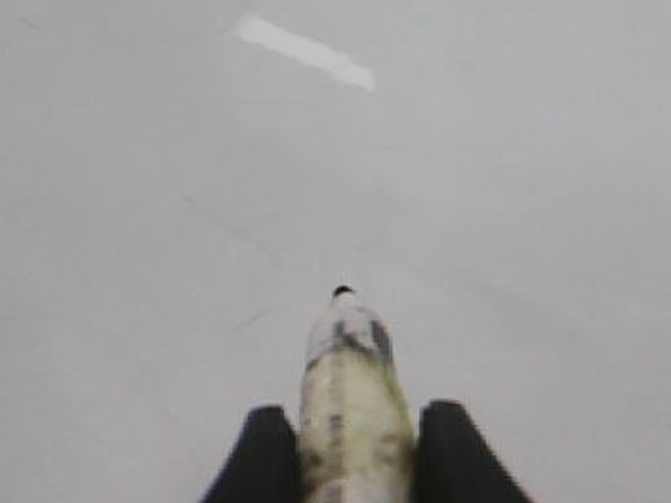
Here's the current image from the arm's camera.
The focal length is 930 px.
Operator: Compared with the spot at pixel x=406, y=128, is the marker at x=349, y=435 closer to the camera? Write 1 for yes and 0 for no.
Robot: 1
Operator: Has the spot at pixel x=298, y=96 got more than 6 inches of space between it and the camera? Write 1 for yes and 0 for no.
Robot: 1
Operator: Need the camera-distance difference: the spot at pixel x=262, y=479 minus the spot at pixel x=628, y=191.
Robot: -7.0 inches.
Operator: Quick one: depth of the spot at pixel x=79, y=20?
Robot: 14.5 inches.
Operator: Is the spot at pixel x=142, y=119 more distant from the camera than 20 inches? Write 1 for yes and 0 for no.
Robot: 0
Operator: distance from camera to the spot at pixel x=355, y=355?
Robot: 5.2 inches.
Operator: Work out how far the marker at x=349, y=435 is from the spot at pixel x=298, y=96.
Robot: 9.0 inches.
